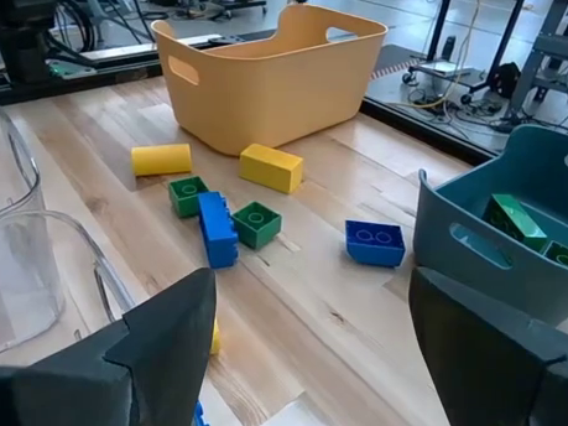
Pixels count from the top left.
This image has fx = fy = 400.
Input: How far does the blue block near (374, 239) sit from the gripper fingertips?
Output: 23.6 cm
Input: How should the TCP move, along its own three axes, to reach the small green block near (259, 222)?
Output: 2.3 cm to the left, 6.9 cm down, 22.3 cm forward
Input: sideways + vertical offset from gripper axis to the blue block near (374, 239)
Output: 7.3 cm to the right, 7.9 cm down
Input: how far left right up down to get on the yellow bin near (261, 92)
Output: 2.3 cm to the left, 3.1 cm up
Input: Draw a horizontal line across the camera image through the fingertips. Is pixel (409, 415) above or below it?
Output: below
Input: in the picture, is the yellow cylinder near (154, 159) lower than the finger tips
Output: no
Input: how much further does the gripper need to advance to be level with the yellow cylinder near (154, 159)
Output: 31.0 cm
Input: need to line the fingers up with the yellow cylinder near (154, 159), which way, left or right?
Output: left
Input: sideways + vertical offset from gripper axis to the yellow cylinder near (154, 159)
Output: 13.4 cm to the left, 3.3 cm down
